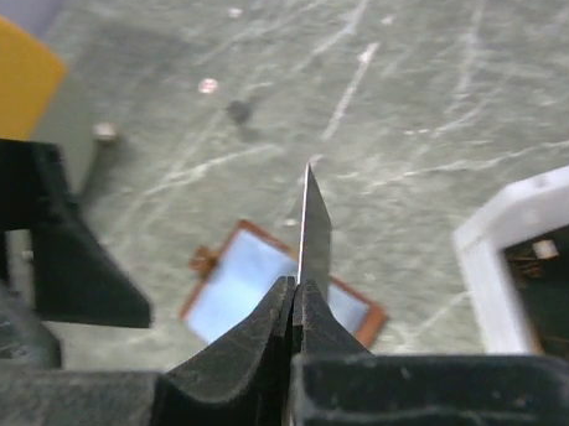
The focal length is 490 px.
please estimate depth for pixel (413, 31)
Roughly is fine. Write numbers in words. Forty-two centimetres.
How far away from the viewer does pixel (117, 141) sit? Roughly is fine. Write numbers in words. Fifty-six centimetres.
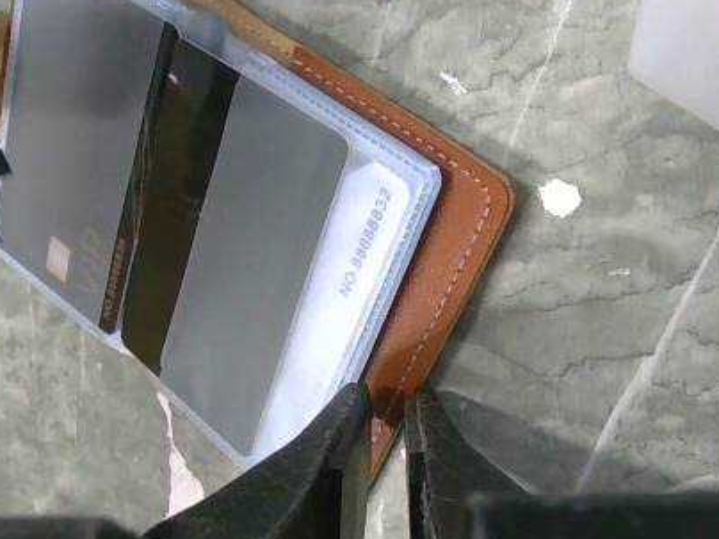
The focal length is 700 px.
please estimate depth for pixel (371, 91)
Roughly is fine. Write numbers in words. Fourteen centimetres.
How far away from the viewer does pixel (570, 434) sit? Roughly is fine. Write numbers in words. Thirteen centimetres.
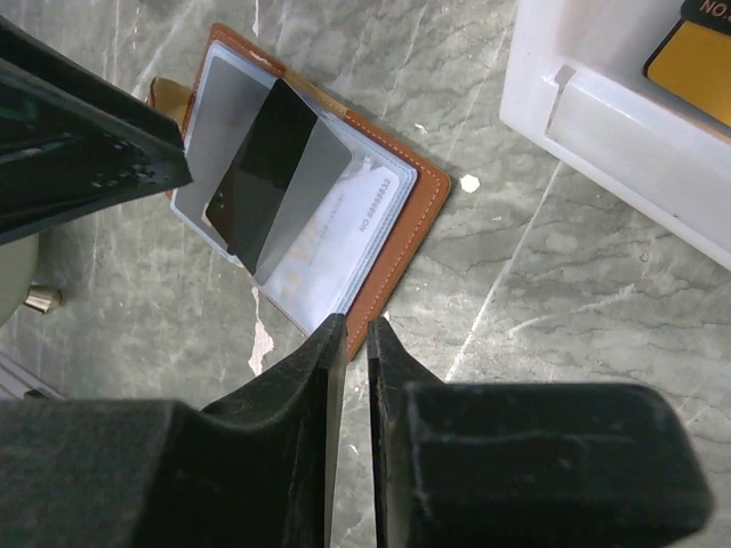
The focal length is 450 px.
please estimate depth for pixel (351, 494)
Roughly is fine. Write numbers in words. Twenty-three centimetres.
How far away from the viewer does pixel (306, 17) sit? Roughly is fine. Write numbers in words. Twenty centimetres.
